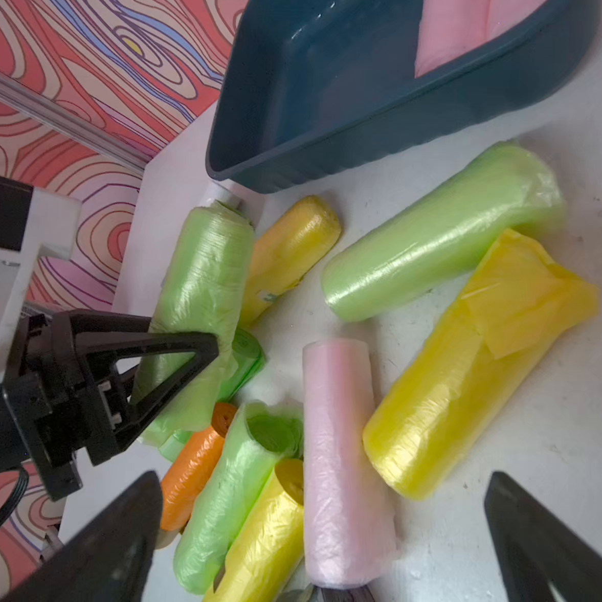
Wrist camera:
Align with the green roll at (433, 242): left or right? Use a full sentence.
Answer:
The green roll at (433, 242) is positioned to the gripper's right.
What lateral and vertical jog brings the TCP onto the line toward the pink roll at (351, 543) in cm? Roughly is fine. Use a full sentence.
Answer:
Pointing the fingers straight at the pink roll at (351, 543) calls for a shift of 2 cm to the right and 12 cm down.
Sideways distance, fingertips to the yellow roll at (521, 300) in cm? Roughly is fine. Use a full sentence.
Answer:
Laterally, the yellow roll at (521, 300) lies away from the gripper tips by 9 cm to the right.
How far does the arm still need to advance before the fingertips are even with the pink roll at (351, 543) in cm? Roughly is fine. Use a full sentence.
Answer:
Along the tool axis, the pink roll at (351, 543) sits beyond the tool tip by 6 cm.
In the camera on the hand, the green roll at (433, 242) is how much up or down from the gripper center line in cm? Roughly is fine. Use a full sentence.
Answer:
The up/down offset of the green roll at (433, 242) from the tool axis, in the gripper frame, is 2 cm up.
